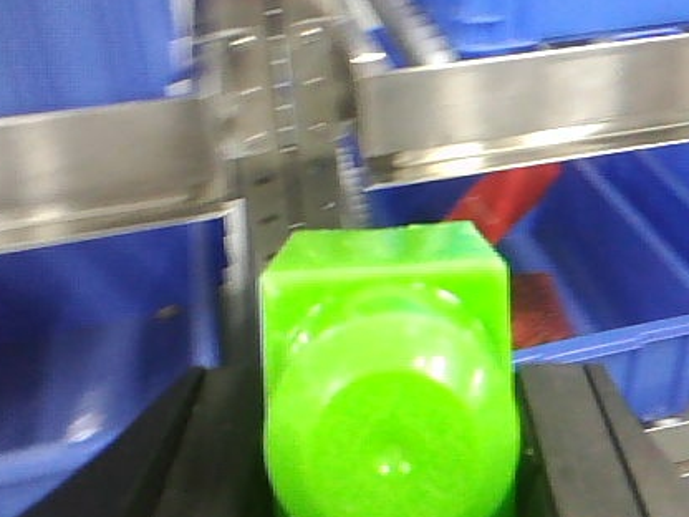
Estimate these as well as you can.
bright green block (x, y) - column 381, row 305
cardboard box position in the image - not found
direct distance pixel column 285, row 193–pixel column 30, row 463 - 38.7 centimeters
